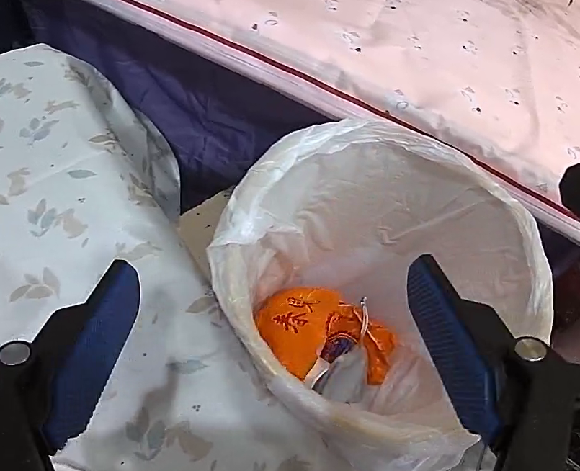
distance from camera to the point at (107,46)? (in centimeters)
63.4 cm
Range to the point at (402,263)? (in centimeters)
45.9 cm
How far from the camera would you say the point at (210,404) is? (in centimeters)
22.6 cm
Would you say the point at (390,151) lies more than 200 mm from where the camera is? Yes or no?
yes
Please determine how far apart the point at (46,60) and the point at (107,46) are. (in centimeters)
32.5 cm
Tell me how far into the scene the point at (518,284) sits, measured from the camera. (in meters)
0.328 m
